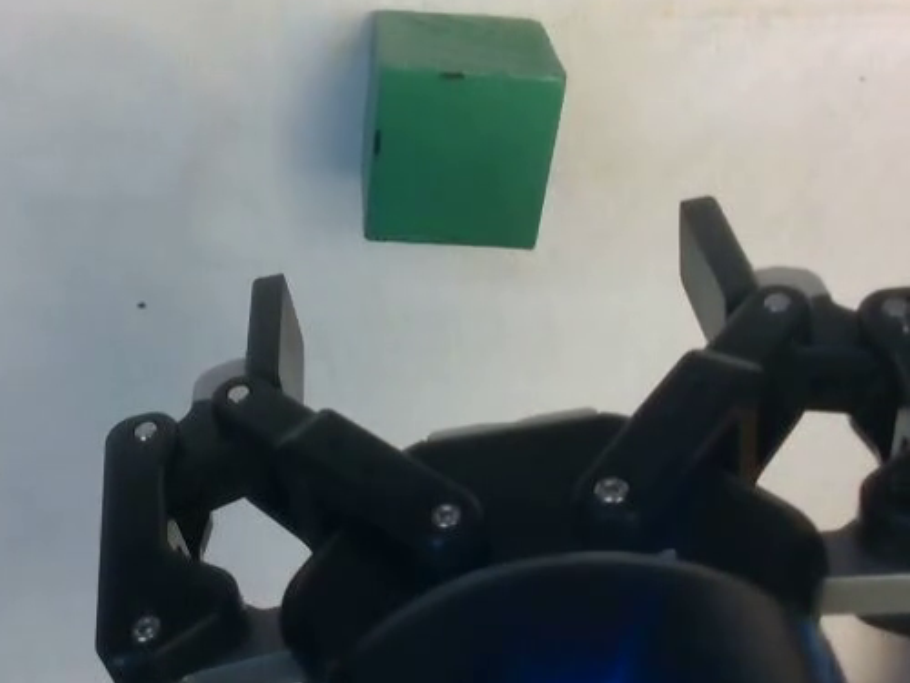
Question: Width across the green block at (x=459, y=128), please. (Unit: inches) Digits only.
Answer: 2.0

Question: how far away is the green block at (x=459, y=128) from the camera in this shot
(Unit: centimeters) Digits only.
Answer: 29.0

